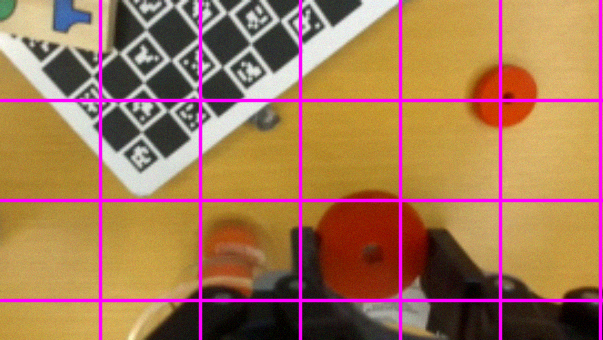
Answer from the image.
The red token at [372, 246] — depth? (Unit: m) From the viewpoint of this photo, the red token at [372, 246] is 0.174 metres away.
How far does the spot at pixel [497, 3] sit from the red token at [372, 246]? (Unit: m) From the red token at [372, 246] to the spot at pixel [497, 3] it is 0.196 metres.
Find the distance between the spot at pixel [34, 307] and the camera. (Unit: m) From where the picture was taken, the spot at pixel [34, 307] is about 0.340 metres away.
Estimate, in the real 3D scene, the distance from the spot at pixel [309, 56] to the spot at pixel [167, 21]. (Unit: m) A straight line from the spot at pixel [309, 56] to the spot at pixel [167, 21] would be 0.078 metres long.
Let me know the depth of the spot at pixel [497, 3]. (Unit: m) The spot at pixel [497, 3] appears at a camera distance of 0.300 metres.
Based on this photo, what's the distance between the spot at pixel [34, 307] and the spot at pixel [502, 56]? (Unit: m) From the spot at pixel [34, 307] to the spot at pixel [502, 56] it is 0.347 metres.
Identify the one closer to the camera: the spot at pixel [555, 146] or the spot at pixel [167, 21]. Of the spot at pixel [555, 146] and the spot at pixel [167, 21], the lower depth value goes to the spot at pixel [167, 21].
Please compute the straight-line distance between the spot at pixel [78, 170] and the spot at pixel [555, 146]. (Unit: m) The spot at pixel [555, 146] lies at a distance from the spot at pixel [78, 170] of about 0.302 metres.
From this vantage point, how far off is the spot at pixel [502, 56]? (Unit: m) Judging by eye, the spot at pixel [502, 56] is 0.311 metres from the camera.
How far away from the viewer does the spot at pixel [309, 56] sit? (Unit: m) From the viewpoint of this photo, the spot at pixel [309, 56] is 0.280 metres away.
